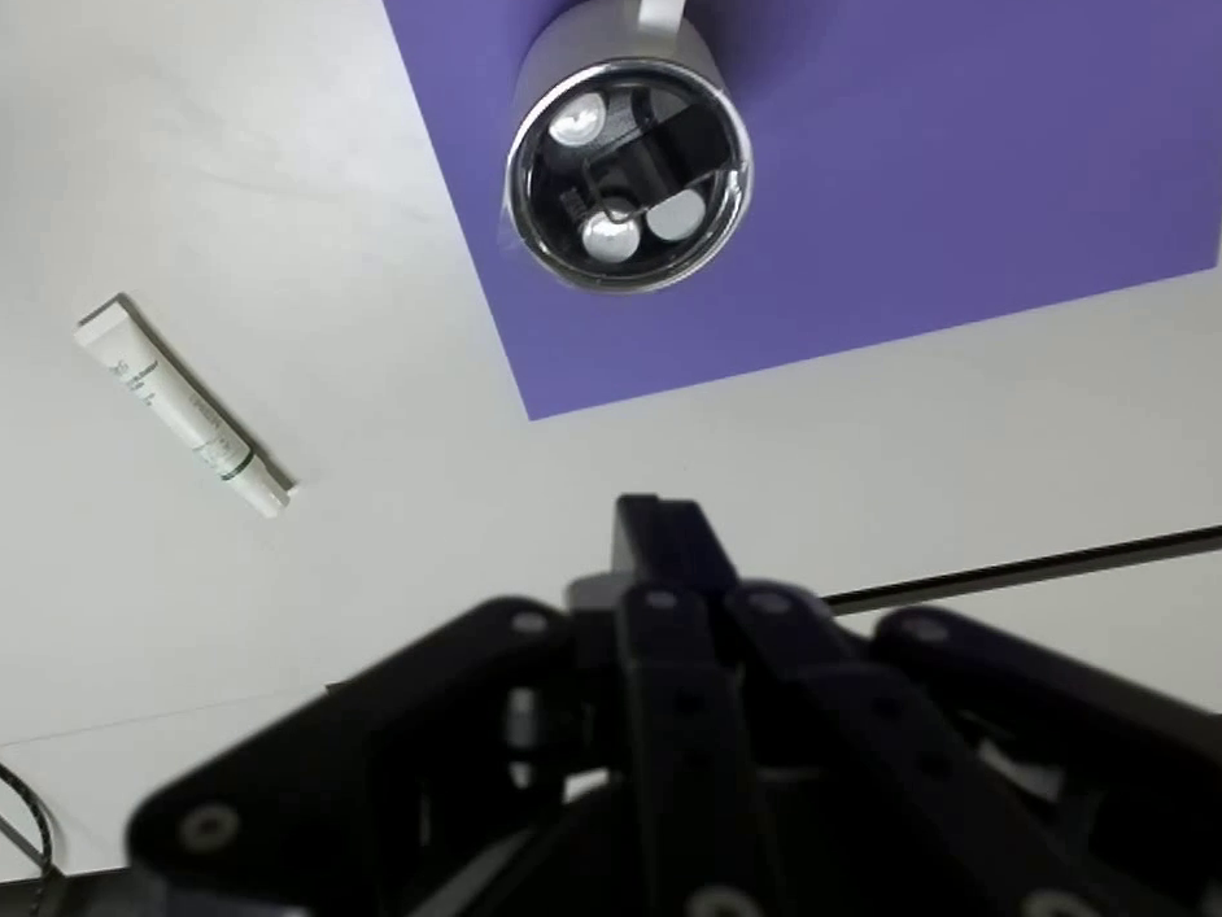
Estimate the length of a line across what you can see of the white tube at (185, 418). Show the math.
Actual size ≈ 14.3 cm
Edges: (93, 314), (273, 517)
Apparent size = √((273 − 93)² + (517 − 314)²) = 271 px
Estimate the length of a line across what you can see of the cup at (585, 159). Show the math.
Actual size ≈ 8.1 cm
Edges: (505, 192), (731, 101)
Apparent size = √((731 − 505)² + (192 − 101)²) = 244 px
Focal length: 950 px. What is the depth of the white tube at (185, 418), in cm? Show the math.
Distance = focal length × actual size ÷ apparent size = 950 × 14.3 ÷ 271 = 50.1 cm
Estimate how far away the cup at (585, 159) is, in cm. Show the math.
Distance = focal length × actual size ÷ apparent size = 950 × 8.1 ÷ 244 = 31.5 cm
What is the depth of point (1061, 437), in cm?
50.3
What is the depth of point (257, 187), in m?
0.440
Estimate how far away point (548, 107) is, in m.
0.318
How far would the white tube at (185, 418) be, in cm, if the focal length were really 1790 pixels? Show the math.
Distance = focal length × actual size ÷ apparent size = 1790 × 14.3 ÷ 271 = 94.5 cm
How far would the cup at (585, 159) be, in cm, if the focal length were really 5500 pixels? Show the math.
Distance = focal length × actual size ÷ apparent size = 5500 × 8.1 ÷ 244 = 182.6 cm
